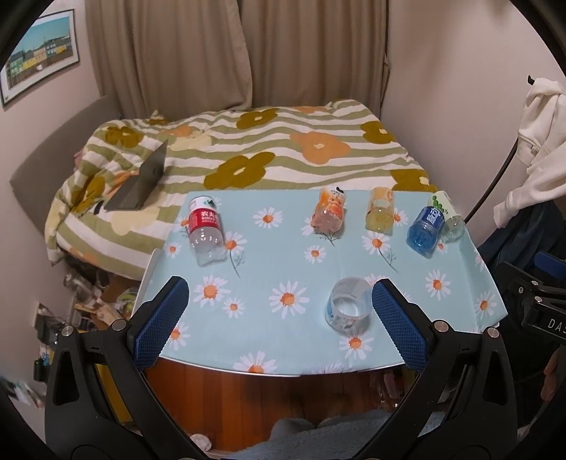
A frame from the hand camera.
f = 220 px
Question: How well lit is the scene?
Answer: The scene is lit well enough to see the objects clearly.

Question: How far apart are point column 236, row 253 and point column 394, row 228 in real space, point to point?
Answer: 32.9 cm

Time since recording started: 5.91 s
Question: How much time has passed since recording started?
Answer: 5.91 seconds have passed since recording started.

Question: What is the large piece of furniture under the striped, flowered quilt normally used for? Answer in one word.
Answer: Sleeping

Question: How much depth separates the table at column 293, row 340 from point column 121, row 108?
Answer: 96.2 cm

Question: What's the 3D distance the daisy-print cloth at column 269, row 269 to the table at column 293, row 340?
Answer: 13.1 cm

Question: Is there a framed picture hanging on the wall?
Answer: Yes, on the left wall.

Question: Is the daisy-print cloth at column 269, row 269 further back in the scene than point column 363, row 112? Reply YES or NO.
Answer: NO

